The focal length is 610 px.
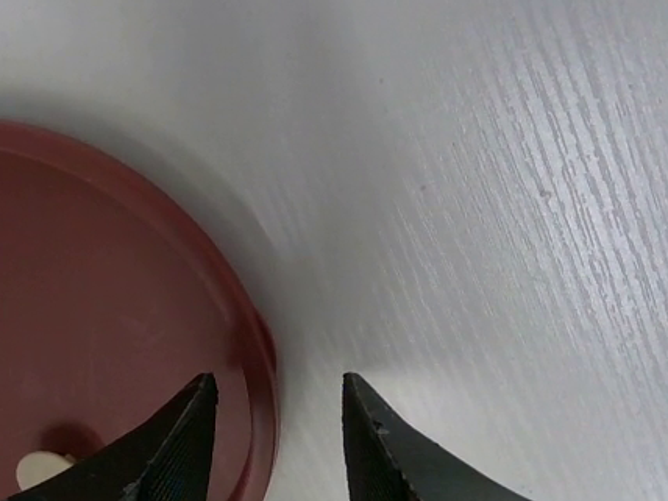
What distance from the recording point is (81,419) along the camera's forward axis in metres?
0.163

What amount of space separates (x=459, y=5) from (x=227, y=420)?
0.366 ft

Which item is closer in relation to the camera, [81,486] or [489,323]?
[81,486]

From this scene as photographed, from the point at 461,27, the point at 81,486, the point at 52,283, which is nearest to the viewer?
the point at 81,486

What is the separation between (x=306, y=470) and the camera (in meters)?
0.167

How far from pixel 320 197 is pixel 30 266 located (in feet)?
0.249

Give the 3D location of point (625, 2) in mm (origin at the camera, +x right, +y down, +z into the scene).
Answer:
(57, -48, 127)

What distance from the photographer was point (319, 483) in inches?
6.60

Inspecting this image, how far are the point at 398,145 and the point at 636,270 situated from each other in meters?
0.061

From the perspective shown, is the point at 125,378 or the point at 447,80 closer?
the point at 447,80

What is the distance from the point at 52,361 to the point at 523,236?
12.4 cm

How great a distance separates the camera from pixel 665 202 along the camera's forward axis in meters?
0.137

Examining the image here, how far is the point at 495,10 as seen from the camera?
130mm

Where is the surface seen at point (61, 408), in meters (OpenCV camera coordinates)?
(-0.076, 0.044, 0.162)

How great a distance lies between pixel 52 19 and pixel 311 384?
107mm

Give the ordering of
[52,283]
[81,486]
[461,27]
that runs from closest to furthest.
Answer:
[81,486], [461,27], [52,283]

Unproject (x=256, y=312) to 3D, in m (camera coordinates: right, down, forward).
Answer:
(-0.019, 0.015, 0.149)

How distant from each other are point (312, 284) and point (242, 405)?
3.7 centimetres

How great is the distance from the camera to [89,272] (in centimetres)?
14.9

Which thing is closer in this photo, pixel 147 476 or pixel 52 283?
pixel 147 476

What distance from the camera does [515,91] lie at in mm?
134

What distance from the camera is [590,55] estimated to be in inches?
5.14

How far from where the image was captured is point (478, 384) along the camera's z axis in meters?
0.154
